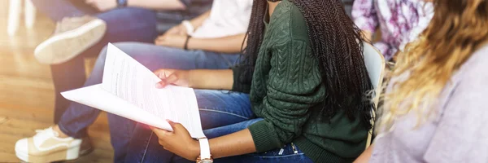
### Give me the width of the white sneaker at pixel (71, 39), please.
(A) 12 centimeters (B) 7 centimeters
(A) 12 centimeters

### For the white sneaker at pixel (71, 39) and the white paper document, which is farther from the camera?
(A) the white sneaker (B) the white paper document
(A) the white sneaker

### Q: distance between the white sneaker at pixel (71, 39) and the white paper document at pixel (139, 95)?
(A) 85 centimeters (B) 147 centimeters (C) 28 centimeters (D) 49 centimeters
(A) 85 centimeters

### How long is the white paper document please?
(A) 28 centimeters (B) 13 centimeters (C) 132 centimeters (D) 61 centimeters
(A) 28 centimeters

